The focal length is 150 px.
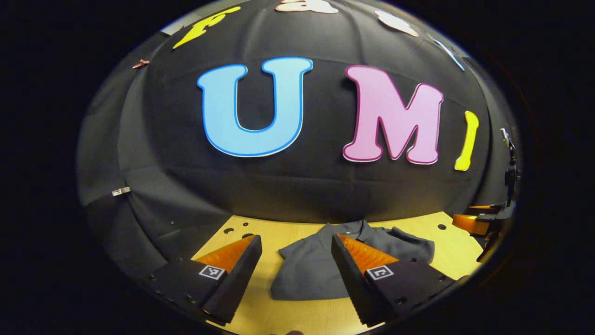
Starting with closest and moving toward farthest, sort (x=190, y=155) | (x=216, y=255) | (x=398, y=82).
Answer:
(x=216, y=255), (x=398, y=82), (x=190, y=155)

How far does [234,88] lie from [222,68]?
0.10 m

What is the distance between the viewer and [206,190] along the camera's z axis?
486 mm

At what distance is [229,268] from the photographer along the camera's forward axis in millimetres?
74

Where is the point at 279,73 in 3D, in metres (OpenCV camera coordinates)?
(-0.046, -0.286, 0.303)

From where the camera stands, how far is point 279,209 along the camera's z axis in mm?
512

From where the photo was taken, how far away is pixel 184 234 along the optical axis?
48.1 cm

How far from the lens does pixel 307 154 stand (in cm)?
39.4

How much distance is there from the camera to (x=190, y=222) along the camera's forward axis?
50.3 centimetres

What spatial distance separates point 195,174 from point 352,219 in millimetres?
618

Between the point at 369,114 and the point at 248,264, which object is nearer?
the point at 248,264

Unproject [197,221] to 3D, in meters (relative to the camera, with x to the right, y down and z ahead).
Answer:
(-0.445, 0.250, 0.523)

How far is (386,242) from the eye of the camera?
1.274 feet

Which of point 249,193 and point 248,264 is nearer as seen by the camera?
point 248,264

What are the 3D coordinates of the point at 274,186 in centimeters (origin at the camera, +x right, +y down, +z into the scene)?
(-6.8, 5.1, 45.4)

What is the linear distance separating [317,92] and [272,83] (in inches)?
4.68

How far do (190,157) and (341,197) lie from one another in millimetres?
532

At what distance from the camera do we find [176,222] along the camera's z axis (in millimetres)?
461

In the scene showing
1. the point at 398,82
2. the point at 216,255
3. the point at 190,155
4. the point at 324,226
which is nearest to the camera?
the point at 216,255

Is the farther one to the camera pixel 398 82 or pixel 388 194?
pixel 388 194

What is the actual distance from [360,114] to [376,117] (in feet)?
0.15

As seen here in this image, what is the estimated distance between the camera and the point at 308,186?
44.3cm

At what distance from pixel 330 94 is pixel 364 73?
0.12m
